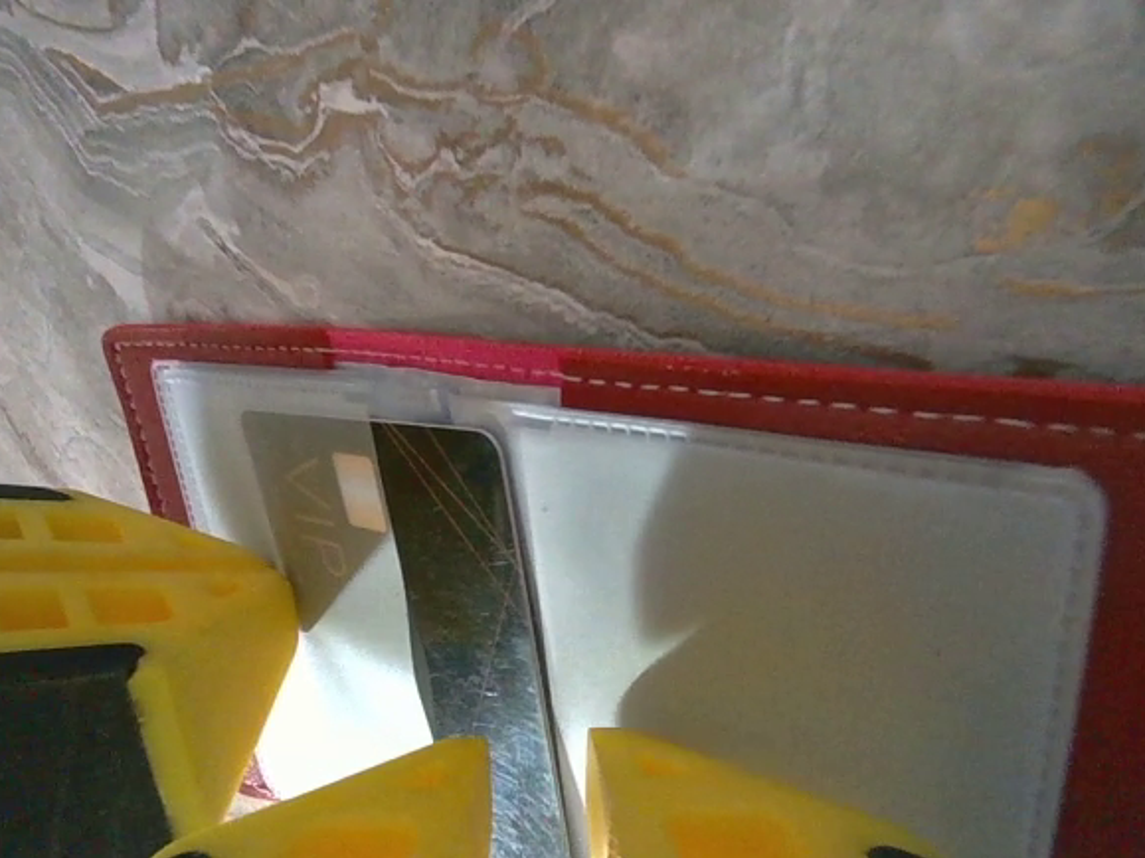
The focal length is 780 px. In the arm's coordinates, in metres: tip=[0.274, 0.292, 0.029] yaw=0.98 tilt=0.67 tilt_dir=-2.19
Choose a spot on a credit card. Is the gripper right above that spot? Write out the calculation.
Credit card: at (469, 574)
Going straight down, the gripper lands at: (579, 727)
Offset right in the picture ≈ -0.018 m
Offset up in the picture ≈ 0.017 m
Picture right, in the arm's axes = (cos(yaw), sin(yaw)) = (cos(0.98), sin(0.98)) = (0.557, 0.830)
Picture up, in the arm's axes = (-sin(yaw), cos(yaw)) = (-0.830, 0.557)
Move = offset right * picture right + offset up * picture up = -0.018 * (0.557, 0.830) + 0.017 * (-0.830, 0.557) = (-0.024, -0.005) m
New position = tip + move = (0.274, 0.292) + (-0.024, -0.005) = (0.250, 0.287) m
Length of the move = sqrt((-0.024)^2 + (-0.005)^2) = 0.025 m
Lined up (within 0.02 m)? 0.025 >= 0.02, so no
